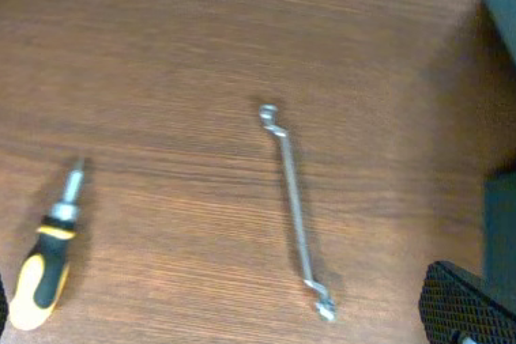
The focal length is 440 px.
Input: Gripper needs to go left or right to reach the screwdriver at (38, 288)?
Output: left
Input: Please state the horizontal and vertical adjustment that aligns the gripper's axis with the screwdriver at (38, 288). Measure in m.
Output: left: 0.118 m and down: 0.151 m
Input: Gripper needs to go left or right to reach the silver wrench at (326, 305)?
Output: right
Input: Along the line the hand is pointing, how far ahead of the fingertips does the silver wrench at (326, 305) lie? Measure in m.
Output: 0.157 m
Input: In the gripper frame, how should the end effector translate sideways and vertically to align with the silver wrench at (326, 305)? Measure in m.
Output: right: 0.079 m and down: 0.177 m
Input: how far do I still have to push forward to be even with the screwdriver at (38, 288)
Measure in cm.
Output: 14.6 cm
